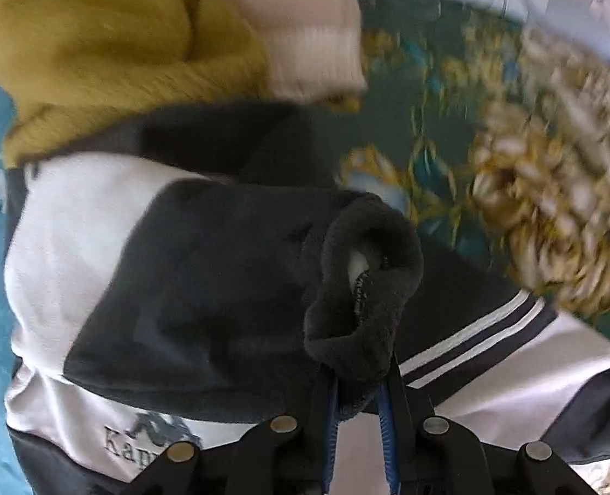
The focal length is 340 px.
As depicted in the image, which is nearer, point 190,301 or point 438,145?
point 190,301

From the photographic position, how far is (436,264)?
0.247 metres

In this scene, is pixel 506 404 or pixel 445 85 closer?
pixel 506 404

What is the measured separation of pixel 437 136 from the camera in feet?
0.971

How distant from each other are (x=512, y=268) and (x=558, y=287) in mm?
67

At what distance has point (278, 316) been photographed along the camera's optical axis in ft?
0.528

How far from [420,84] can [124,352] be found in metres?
0.346

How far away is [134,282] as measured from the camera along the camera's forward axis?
0.183 metres

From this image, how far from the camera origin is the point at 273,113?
215 mm

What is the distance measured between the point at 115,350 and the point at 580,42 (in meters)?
0.595

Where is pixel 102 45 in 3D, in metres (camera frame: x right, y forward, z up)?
(-0.140, 0.163, 0.134)

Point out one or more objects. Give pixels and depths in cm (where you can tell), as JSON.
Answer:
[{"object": "green floral bedspread", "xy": [436, 118], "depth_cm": 29.9}, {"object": "mustard yellow knit", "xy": [92, 25]}, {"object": "dark ribbed sleeve cuff", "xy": [371, 281]}]

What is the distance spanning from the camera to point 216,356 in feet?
0.520

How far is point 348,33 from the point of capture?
255mm

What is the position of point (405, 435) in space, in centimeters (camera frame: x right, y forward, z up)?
(2.1, 6.3, -4.2)

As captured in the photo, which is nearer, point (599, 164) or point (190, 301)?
point (190, 301)

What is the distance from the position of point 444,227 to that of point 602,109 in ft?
1.139

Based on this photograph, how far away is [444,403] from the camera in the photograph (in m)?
0.219
